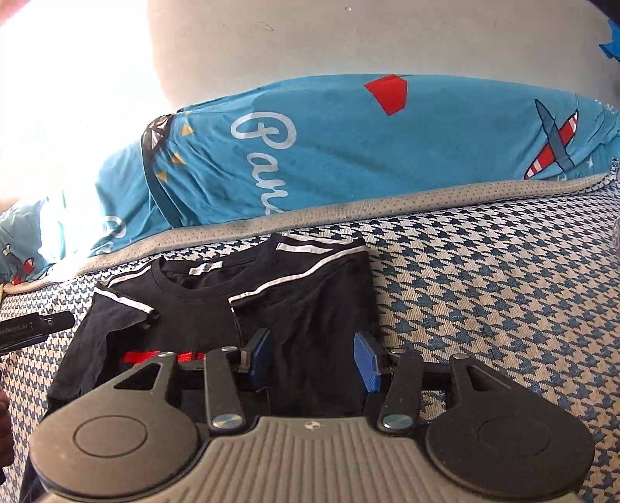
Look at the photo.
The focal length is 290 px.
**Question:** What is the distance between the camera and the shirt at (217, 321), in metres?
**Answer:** 0.261

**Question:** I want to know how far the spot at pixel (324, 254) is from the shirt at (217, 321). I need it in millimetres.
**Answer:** 124

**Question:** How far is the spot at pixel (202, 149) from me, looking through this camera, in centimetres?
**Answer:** 34.6

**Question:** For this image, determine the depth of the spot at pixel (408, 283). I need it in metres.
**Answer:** 0.263

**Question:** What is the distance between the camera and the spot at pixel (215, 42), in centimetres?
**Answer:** 31.8

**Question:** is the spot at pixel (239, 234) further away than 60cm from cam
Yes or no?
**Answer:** no

